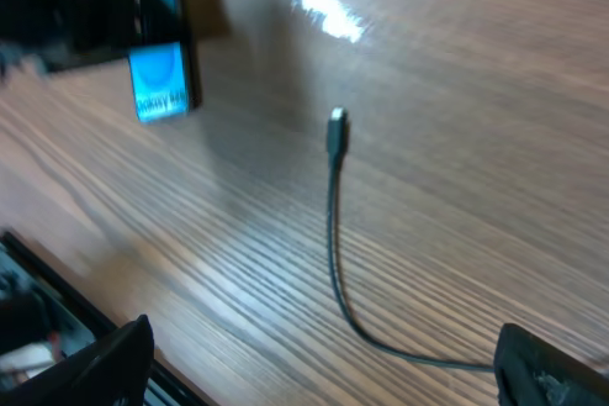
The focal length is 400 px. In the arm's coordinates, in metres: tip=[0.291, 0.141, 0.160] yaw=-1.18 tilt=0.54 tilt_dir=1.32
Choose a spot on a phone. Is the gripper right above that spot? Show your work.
Phone: pixel (159, 62)
Spot straight below the gripper: (445, 221)
Gap right in the picture ≈ -0.234 m
Gap up in the picture ≈ 0.116 m
Picture right, in the arm's axes = (cos(yaw), sin(yaw)) = (cos(-1.18), sin(-1.18)) = (0.381, -0.925)
Picture up, in the arm's axes = (-sin(yaw), cos(yaw)) = (0.925, 0.381)
Move = gap right · picture right + gap up · picture up = -0.234 · (0.381, -0.925) + 0.116 · (0.925, 0.381) = (0.018, 0.261) m
New position = tip + move = (0.291, 0.141) + (0.018, 0.261) = (0.309, 0.402) m
Length of the move = √(0.018² + 0.261²) = 0.262 m
Lined up (within 0.02 m)? 0.262 ≥ 0.02, so no
